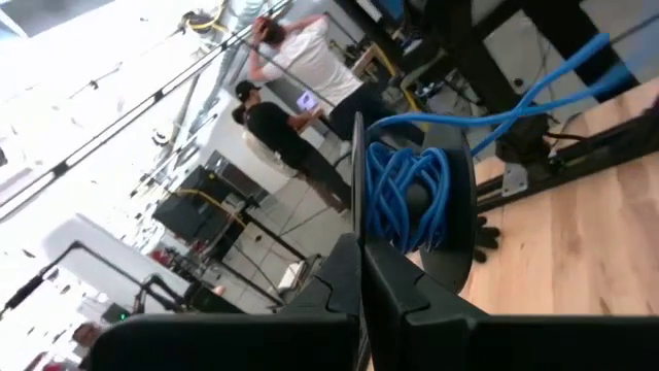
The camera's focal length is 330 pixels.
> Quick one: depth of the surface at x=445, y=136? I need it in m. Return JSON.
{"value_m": 0.15}
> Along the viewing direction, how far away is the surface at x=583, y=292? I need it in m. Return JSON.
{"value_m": 0.44}
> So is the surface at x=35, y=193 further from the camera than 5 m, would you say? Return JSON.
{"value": false}
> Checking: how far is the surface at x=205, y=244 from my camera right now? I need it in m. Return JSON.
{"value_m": 2.73}
